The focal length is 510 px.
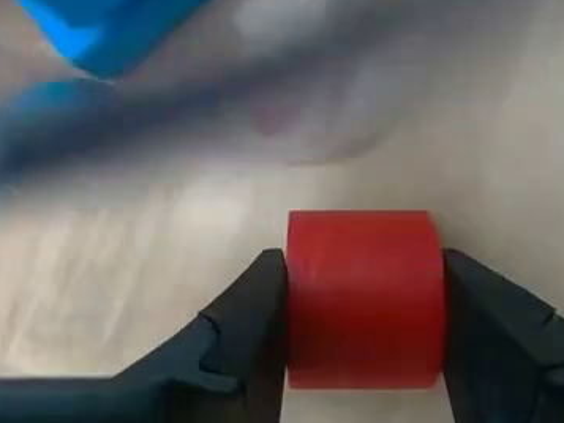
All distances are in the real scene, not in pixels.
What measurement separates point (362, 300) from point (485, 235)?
35 millimetres

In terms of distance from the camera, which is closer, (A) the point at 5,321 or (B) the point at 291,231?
(B) the point at 291,231

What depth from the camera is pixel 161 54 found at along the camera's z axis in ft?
0.393

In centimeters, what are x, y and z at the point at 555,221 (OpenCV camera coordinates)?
(5.7, 0.2, 10.3)

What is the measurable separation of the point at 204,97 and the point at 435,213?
58mm

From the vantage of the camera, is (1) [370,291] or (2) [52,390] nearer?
(2) [52,390]

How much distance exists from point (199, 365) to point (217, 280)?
5.4cm

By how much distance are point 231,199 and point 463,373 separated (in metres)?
0.061

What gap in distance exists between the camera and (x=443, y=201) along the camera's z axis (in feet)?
0.353

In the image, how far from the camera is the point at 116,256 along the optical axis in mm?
122

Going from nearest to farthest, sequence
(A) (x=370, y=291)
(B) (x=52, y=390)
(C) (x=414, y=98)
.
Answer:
(B) (x=52, y=390), (A) (x=370, y=291), (C) (x=414, y=98)

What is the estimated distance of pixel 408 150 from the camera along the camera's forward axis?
0.358 ft

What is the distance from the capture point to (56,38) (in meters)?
0.109

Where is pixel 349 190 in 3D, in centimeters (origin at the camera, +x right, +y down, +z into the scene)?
(1.5, -0.5, 11.1)

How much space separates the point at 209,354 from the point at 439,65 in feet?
0.257

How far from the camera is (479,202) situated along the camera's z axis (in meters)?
0.106

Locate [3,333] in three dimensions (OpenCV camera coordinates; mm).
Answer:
(-67, 29, 127)

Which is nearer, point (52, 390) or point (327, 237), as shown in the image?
point (52, 390)

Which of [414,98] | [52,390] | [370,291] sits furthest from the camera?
[414,98]

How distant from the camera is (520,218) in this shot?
0.343ft

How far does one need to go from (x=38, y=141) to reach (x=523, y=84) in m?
0.112

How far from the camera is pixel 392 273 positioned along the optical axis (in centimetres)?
8.8

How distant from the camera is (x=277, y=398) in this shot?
3.56 inches
